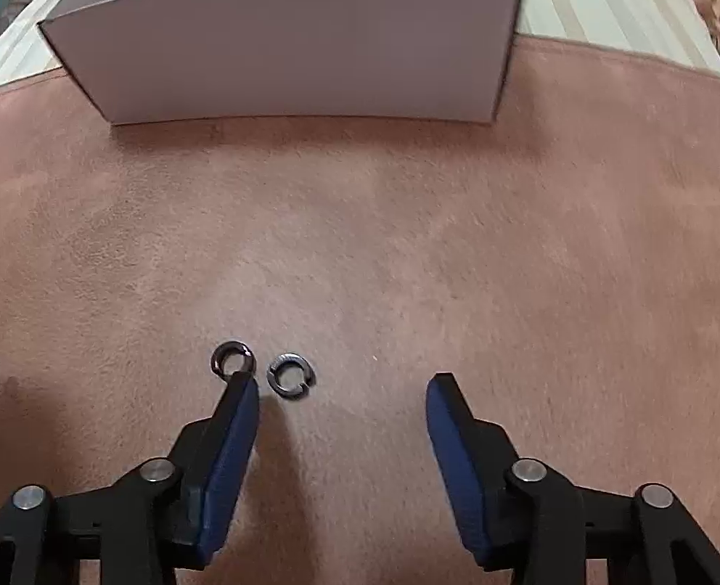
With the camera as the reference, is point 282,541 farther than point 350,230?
No

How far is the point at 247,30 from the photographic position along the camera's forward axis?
0.135 meters

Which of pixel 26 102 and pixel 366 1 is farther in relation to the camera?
pixel 26 102

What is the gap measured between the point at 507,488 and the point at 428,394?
4.7cm

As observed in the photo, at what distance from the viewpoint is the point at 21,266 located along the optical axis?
0.158m

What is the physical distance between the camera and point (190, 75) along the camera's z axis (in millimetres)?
155

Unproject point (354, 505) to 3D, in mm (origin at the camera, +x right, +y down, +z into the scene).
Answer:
(-1, 62, 119)

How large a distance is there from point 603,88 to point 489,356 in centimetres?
14.1

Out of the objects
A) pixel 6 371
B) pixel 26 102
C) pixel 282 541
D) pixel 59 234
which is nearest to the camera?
pixel 282 541

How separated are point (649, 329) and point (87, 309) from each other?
0.204 meters

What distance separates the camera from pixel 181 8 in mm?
124

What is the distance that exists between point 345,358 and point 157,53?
0.136 metres

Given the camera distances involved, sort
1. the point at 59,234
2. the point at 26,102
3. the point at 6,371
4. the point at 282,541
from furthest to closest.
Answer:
the point at 26,102
the point at 59,234
the point at 6,371
the point at 282,541

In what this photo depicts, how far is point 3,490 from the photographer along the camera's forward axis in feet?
0.400

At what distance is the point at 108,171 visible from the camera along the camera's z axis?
6.81 inches

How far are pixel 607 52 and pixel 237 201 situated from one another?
0.646 feet

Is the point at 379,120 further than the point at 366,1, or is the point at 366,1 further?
the point at 379,120

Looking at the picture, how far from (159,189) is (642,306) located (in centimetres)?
18.9

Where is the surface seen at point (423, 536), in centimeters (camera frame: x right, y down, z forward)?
(1.9, 7.0, 11.5)

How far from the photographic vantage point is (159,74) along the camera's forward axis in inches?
6.07

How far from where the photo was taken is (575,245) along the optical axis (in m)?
0.144

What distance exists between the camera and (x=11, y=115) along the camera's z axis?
0.203 m

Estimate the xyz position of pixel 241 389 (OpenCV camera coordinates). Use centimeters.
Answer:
(-2.9, 2.4, 10.7)
